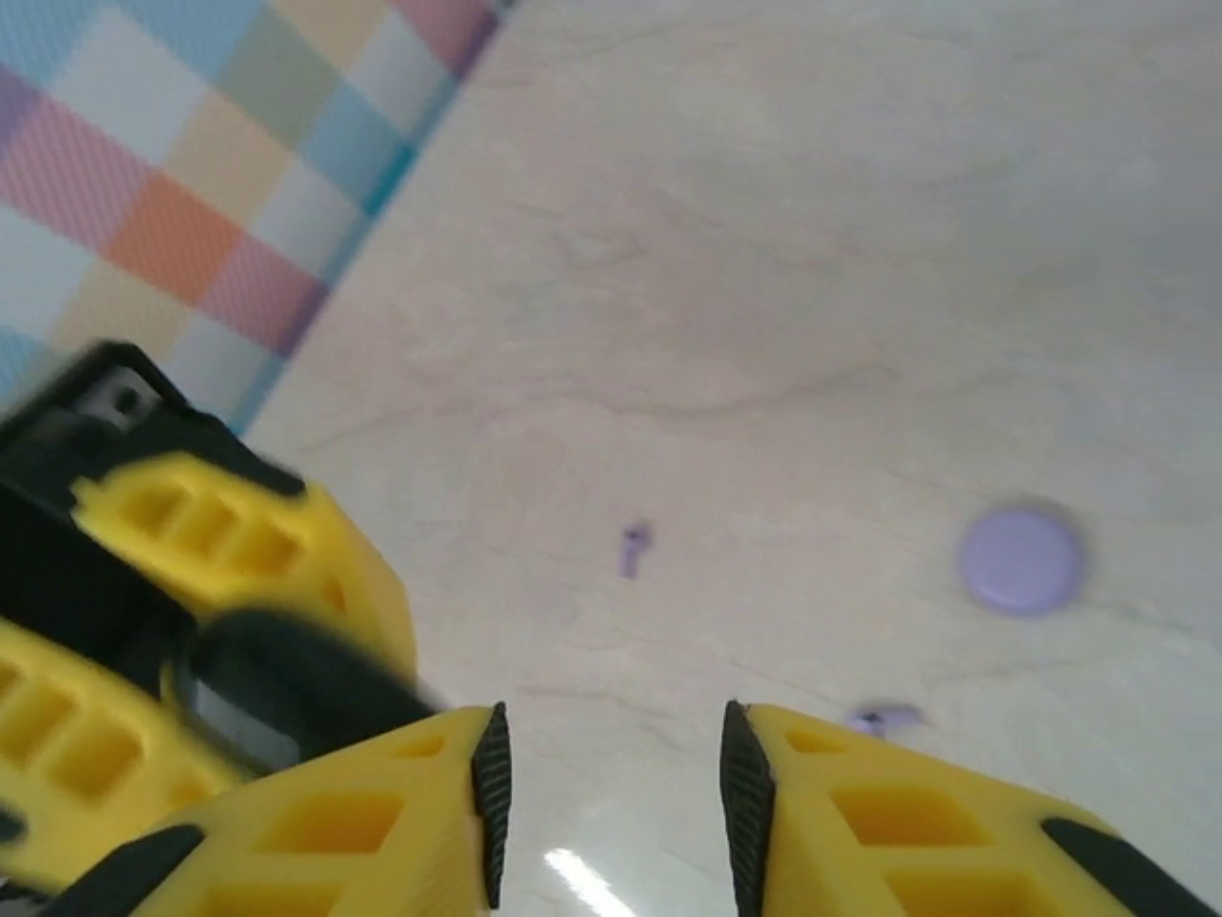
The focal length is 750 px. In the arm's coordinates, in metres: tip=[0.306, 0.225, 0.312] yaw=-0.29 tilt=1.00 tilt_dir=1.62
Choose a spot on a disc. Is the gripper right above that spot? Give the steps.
Disc: at (1022, 558)
Going straight down, the gripper lands at: (927, 801)
Offset right in the image ~ 0.060 m
Offset up in the image ~ 0.098 m
Image right, in the arm's axes = (cos(yaw), sin(yaw)) = (cos(-0.29), sin(-0.29)) = (0.958, -0.286)
Image up, in the arm's axes = (-sin(yaw), cos(yaw)) = (0.286, 0.958)
Move = offset right * image right + offset up * image up = 0.060 * (0.958, -0.286) + 0.098 * (0.286, 0.958) = (0.086, 0.077) m
Target = tip + move = (0.306, 0.225) + (0.086, 0.077) = (0.392, 0.302) m
Distance to move = sqrt(0.086**2 + 0.077**2) = 0.115 m
Lined up (within 0.02 m)? 0.115 >= 0.02, so no
